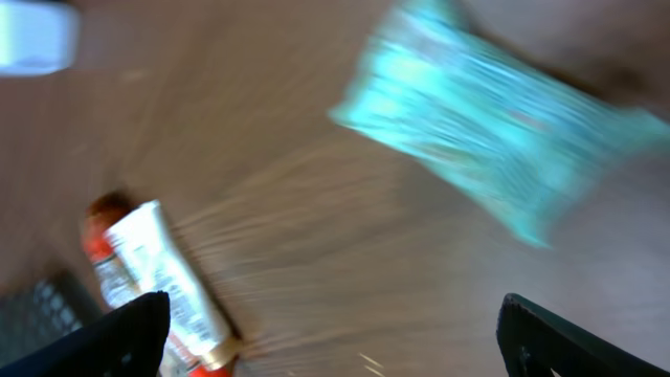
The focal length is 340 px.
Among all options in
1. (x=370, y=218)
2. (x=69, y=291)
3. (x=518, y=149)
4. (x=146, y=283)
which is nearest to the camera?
(x=518, y=149)

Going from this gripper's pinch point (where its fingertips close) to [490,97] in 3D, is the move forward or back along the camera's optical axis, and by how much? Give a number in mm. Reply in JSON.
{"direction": "forward", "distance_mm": 82}

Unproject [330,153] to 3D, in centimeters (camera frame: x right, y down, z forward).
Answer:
(-0.1, -2.4, 24.5)

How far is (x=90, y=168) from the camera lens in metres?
0.46

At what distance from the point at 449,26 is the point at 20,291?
86.2cm

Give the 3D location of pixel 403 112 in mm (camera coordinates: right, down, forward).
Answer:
(43, -45, 204)

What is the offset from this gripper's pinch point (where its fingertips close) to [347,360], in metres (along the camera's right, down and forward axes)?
(0.016, 0.140, 0.245)

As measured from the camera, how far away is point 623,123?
153 mm

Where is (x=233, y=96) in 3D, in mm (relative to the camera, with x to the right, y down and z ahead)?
(-78, -72, 270)

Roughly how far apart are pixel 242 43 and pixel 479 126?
17.3 centimetres

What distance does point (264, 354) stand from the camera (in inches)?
16.70

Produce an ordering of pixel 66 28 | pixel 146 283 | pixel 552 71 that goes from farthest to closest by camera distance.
pixel 146 283 > pixel 66 28 > pixel 552 71

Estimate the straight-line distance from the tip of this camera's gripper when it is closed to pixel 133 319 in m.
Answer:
0.05

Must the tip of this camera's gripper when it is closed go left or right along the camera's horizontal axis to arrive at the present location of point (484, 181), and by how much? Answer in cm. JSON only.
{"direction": "right", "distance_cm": 8.9}

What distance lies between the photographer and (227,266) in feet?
1.25

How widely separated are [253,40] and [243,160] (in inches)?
3.98

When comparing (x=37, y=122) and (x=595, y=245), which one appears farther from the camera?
(x=37, y=122)

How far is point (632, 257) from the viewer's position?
0.570 feet

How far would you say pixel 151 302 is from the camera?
87 millimetres

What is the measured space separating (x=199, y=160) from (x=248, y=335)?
23.4cm

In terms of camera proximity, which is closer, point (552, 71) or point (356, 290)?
point (552, 71)

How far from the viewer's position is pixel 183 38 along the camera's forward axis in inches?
10.71

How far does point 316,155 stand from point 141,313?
7.16 inches

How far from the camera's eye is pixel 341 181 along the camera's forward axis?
0.25 meters

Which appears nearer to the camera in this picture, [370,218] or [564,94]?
[564,94]

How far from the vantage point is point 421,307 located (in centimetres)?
26.1

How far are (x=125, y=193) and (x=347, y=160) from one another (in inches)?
13.55
